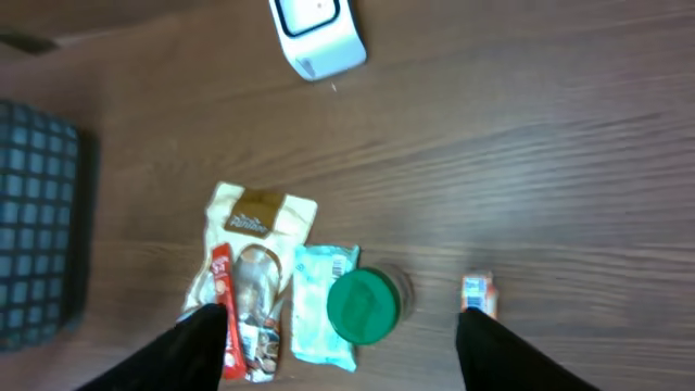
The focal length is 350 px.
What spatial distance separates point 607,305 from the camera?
313 millimetres

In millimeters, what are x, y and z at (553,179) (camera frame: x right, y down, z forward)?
(203, -14, 341)

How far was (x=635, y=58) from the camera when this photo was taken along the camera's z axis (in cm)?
32.8

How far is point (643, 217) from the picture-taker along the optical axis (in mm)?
311

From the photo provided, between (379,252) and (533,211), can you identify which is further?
(379,252)

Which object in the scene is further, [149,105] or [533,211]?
[149,105]

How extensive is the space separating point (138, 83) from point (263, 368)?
0.50 meters

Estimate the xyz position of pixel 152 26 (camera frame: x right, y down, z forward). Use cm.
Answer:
(-32.7, -28.6, 59.5)

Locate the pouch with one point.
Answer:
(261, 217)

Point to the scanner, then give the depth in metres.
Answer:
[315,26], 0.390 metres

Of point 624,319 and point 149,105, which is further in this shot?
point 149,105

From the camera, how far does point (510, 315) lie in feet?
1.12

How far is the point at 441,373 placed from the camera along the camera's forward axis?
35.7 cm

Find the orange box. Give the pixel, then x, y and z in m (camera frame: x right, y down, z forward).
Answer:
(477, 293), at (0.115, 0.087, 0.306)

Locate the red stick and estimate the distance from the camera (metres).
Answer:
(223, 285), 0.429 metres

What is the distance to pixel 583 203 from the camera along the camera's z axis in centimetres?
32.9

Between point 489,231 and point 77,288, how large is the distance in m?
0.62

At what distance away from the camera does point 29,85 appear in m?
0.72

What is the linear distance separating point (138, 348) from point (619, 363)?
1.936 ft

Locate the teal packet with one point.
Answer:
(324, 304)

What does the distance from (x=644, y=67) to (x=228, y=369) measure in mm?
531

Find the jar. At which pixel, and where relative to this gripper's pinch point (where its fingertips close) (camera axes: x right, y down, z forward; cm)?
(361, 306), offset (1.5, 6.5, 21.8)

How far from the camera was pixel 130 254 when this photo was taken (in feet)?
1.79
